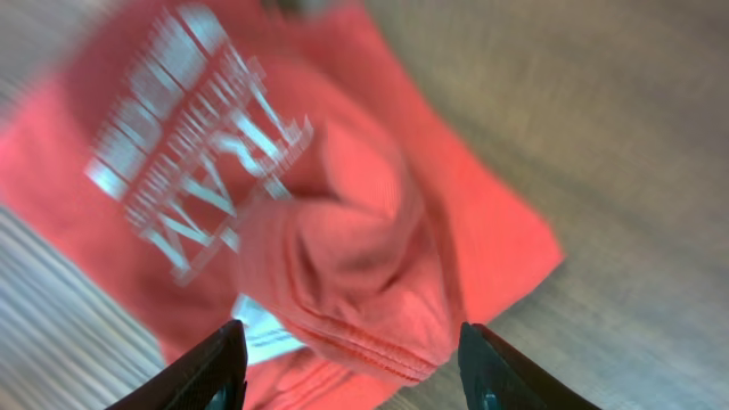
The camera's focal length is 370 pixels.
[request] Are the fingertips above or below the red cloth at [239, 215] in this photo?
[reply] below
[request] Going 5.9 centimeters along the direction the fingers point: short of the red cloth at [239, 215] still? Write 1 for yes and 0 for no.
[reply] 1
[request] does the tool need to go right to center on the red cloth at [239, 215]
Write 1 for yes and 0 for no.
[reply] 0
